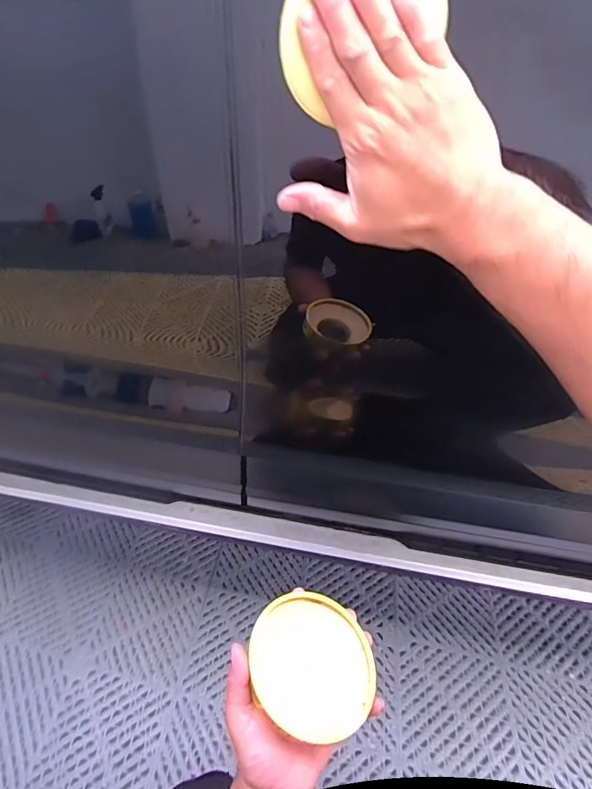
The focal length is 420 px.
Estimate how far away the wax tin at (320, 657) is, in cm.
40.2
